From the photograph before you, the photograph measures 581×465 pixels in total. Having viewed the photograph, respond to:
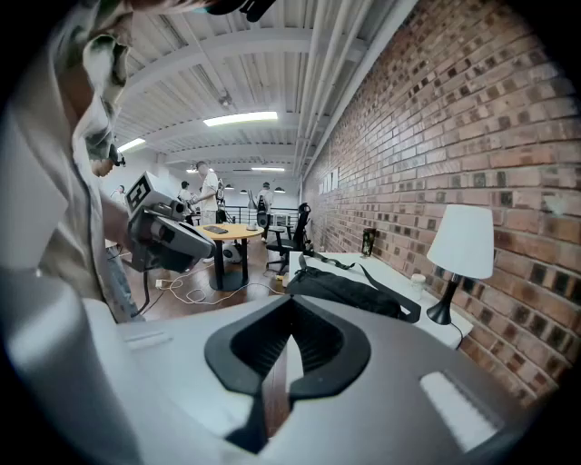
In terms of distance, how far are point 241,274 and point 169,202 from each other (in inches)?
79.86

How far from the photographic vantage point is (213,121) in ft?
5.28

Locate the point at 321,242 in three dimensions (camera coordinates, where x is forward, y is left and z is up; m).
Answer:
(2.482, -0.532, -0.256)

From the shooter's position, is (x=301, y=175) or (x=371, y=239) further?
(x=301, y=175)

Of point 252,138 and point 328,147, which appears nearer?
point 328,147

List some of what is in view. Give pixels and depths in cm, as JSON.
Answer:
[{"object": "bag", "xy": [349, 292], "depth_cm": 38.7}]

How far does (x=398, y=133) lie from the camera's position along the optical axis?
59.2cm

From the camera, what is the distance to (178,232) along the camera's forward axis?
15.8cm

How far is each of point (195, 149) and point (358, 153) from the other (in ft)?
17.18

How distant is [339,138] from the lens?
5.362 feet

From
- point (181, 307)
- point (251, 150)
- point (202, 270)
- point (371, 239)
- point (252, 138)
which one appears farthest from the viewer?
point (251, 150)

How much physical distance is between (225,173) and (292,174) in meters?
2.55

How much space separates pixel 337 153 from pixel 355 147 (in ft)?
1.94

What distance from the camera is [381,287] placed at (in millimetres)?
488

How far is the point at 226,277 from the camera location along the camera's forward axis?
6.083 feet

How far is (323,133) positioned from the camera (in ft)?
8.21

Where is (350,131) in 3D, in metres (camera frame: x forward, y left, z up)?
(1.253, -0.637, 1.077)

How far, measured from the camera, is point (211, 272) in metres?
1.94
